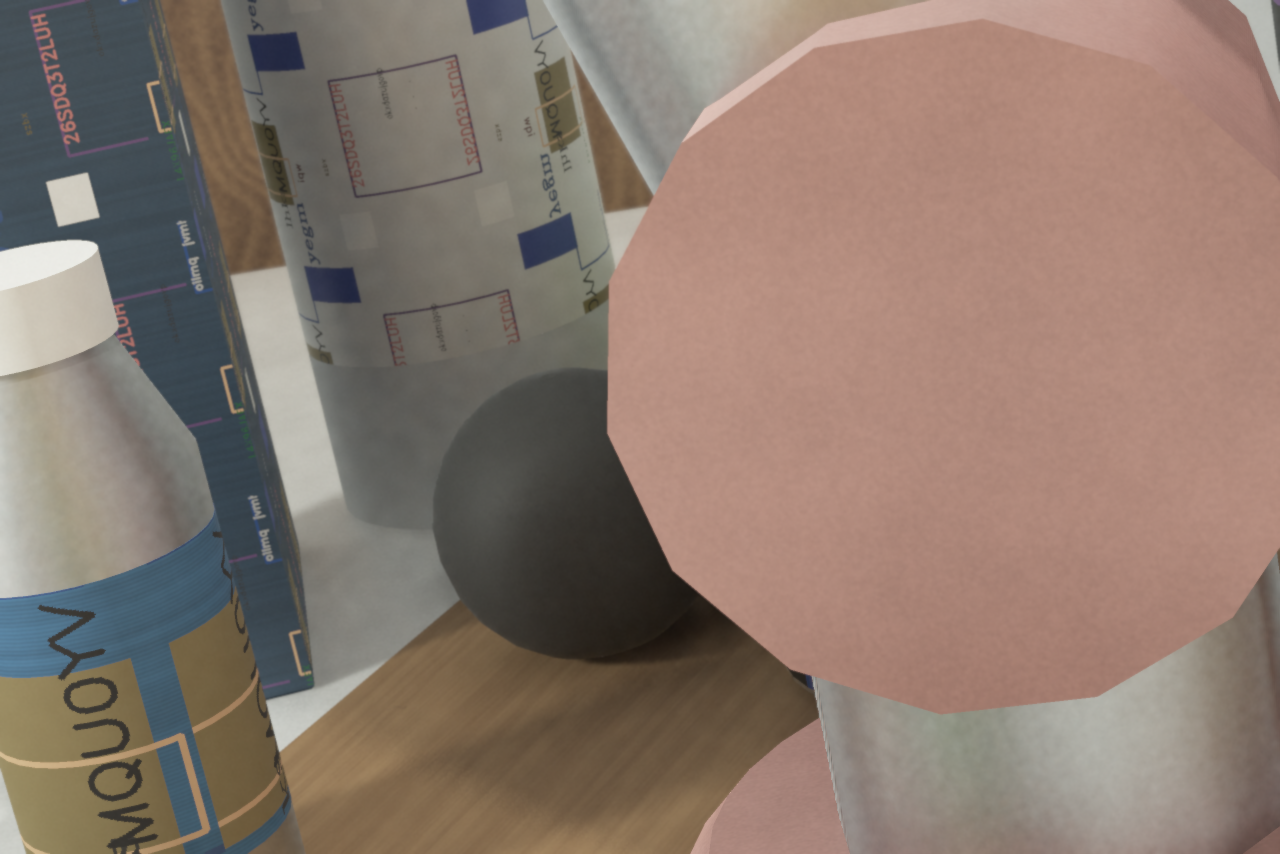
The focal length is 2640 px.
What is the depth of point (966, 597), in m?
0.30
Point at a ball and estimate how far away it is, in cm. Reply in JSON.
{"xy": [552, 524], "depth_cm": 48.6}
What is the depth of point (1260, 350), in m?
0.28
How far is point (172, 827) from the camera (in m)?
0.42
